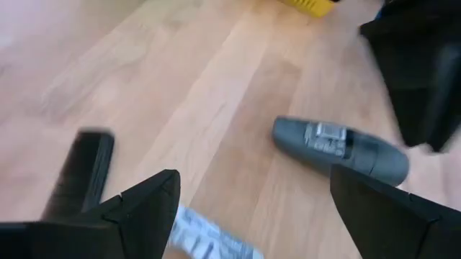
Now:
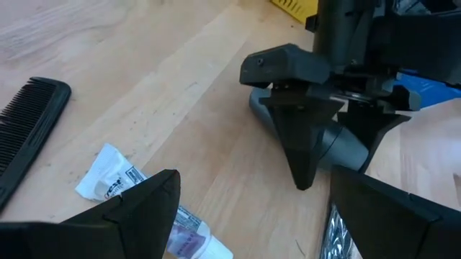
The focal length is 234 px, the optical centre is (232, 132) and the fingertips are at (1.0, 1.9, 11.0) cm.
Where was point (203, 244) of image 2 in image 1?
out of view
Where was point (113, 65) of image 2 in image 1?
[145, 102]
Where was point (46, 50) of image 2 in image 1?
[85, 101]
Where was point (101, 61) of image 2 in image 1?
[134, 100]
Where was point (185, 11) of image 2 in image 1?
[200, 32]
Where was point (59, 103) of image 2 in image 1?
[106, 152]
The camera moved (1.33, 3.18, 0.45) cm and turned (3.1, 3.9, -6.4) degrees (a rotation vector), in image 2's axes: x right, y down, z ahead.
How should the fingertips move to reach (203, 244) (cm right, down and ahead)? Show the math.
Same point in image 1: out of view, so can't triangulate
Depth by eye ≈ 13.6 cm
Right of the camera = (x - centre x) × depth / focal length = (203 - 232) × 13.6 / 234 = -1.7 cm
Down from the camera = (y - centre y) × depth / focal length = (244 - 132) × 13.6 / 234 = 6.5 cm
Offset = (right, down, depth) - fingertips = (-1.7, 6.5, 13.6) - (1.0, 1.9, 11.0) = (-2.7, 4.6, 2.6) cm
Between the fingers? no
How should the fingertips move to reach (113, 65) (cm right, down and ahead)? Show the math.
Same point in image 1: (145, 102)
Lens distortion: small
Without the rotation = (145, 102) rotated by (-3.1, -3.9, 6.4) degrees = (130, 104)
Parallax in y = 104 - 65 = 39 px
Pixels from centre = 104 - 132 = -28 px
Depth = (focal length × move down - pixels from centre × move ahead) / parallax = (234 × 3.18 - (-28) × 0.45) / 39 = (744.12 - (-12.6)) / 39 = 756.72 / 39 = 19.4 cm
Right of the camera = (x - centre x) × depth / focal length = (113 - 232) × 19.4 / 234 = -9.9 cm
Down from the camera = (y - centre y) × depth / focal length = (65 - 132) × 19.4 / 234 = -5.6 cm
Offset = (right, down, depth) - fingertips = (-9.9, -5.6, 19.4) - (1.0, 1.9, 11.0) = (-10.9, -7.5, 8.4) cm
Between the fingers? no
